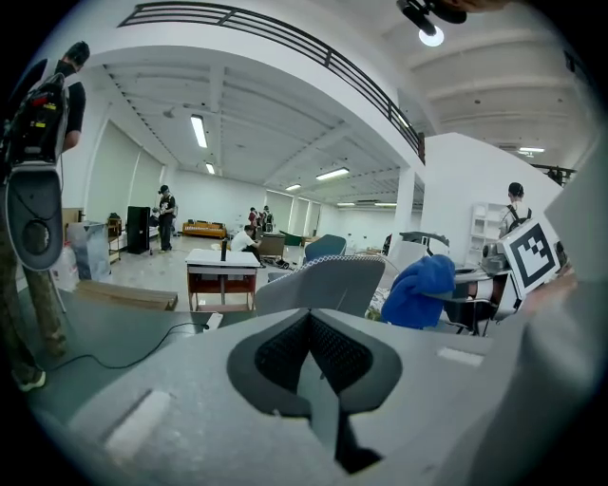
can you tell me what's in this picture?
it's a fisheye view past a dark gripper into a big white room with several people, some wearing backpack-like gear, plus desks, chairs and a bright blue cloth-like item.
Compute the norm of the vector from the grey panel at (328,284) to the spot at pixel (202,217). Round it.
583 cm
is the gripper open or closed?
it looks closed or nearly so, with the fingers meeting at their tips.
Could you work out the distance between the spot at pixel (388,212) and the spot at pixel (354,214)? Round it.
129 cm
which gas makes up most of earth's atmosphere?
nitrogen
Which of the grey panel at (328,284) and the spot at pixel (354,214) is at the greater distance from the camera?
The spot at pixel (354,214)
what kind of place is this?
it's a large indoor workspace with white walls, ceiling lights and a railed upper level.
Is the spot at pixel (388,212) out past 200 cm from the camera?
Yes
